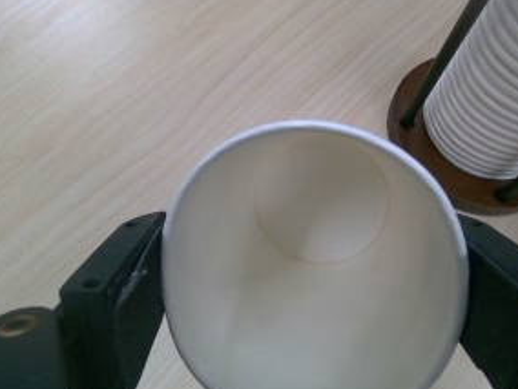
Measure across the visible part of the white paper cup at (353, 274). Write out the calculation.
True size ≈ 6.5 cm
Edge pixels: (165, 274), (466, 274)
Size in pixels = 466 - 165 = 301 px
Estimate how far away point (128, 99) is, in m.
0.242
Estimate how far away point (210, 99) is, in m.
0.244
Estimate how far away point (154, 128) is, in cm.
23.5
